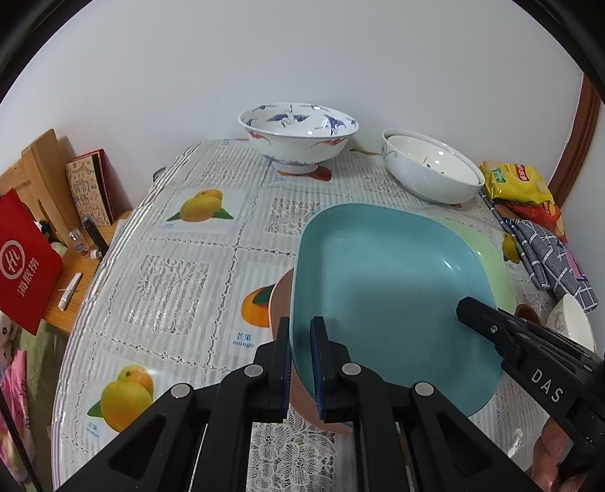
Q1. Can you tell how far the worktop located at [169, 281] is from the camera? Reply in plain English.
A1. It's roughly 20.2 cm from the lens.

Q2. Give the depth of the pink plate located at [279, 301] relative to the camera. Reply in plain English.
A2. It's about 17.6 cm away.

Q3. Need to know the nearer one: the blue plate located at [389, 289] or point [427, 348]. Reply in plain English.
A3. Point [427, 348] is closer to the camera.

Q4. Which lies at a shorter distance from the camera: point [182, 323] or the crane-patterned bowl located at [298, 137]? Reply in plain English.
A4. Point [182, 323] is nearer.

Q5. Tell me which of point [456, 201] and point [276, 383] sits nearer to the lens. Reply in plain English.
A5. It's point [276, 383].

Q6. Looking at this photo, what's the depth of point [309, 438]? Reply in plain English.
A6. It's about 12.5 cm away.

